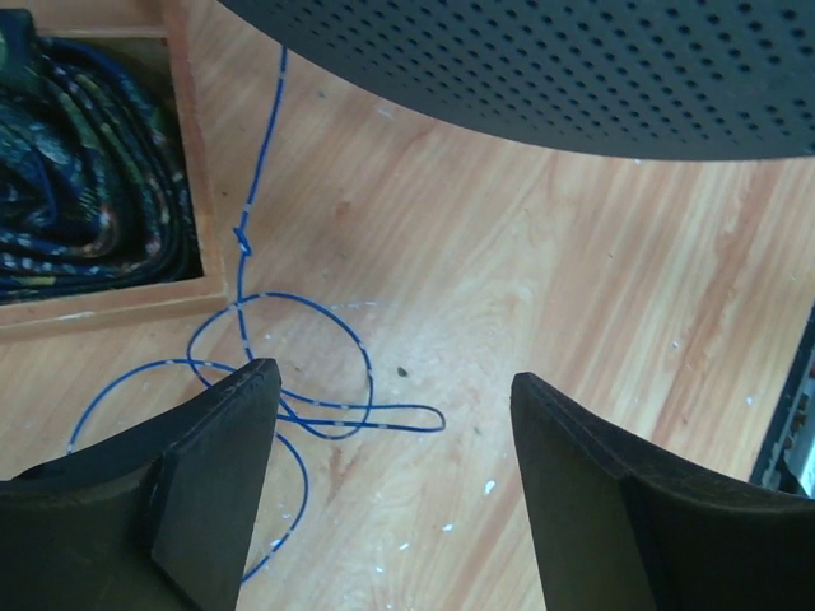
Q: After a horizontal flip of this frame, like a selfie preview, where would the dark grey perforated round spool at column 692, row 79 appear: right or left?
A: left
Q: If the image were rotated a full 360 degrees, which side would the dark grey perforated round spool at column 692, row 79 be on, left or right?
A: right
